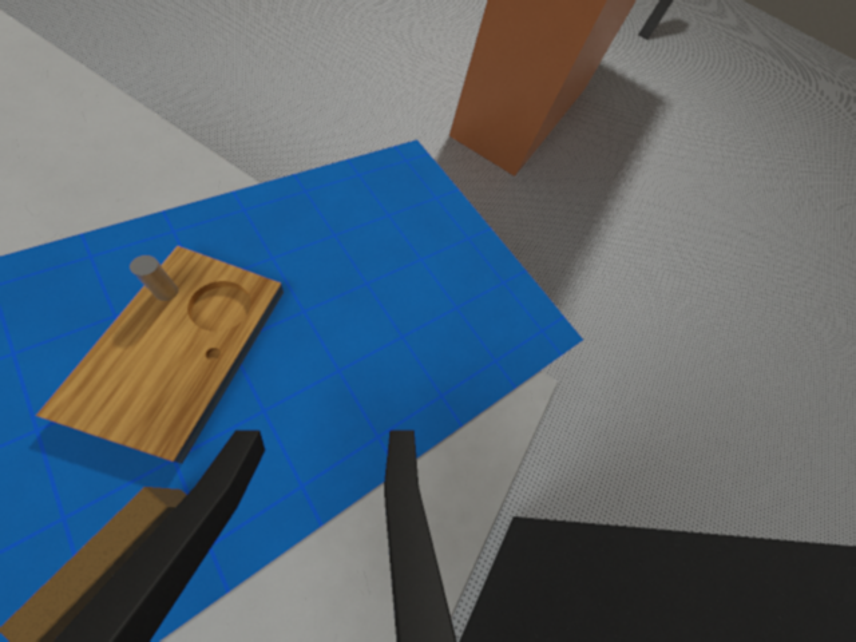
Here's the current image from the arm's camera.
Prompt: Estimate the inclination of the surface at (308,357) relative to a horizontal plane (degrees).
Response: 0

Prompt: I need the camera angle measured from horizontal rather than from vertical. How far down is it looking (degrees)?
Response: 61

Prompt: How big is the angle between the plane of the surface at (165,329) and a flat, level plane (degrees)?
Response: 0

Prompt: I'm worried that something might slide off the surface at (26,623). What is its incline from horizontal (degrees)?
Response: 0

